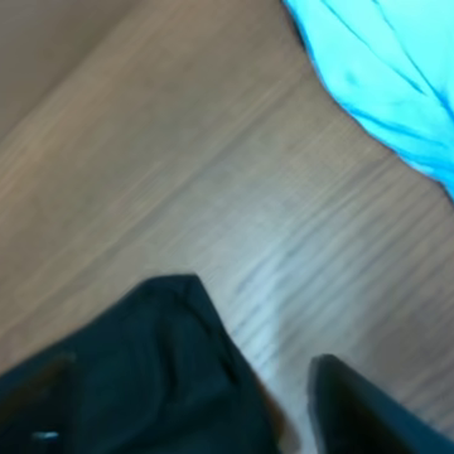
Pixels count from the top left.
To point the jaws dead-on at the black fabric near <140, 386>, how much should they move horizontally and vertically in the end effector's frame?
The alignment correction needed for the black fabric near <140, 386> in the tool frame is 4.2 cm to the left and 16.9 cm down.

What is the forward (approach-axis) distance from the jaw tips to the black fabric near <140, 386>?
Approximately 16.0 cm.

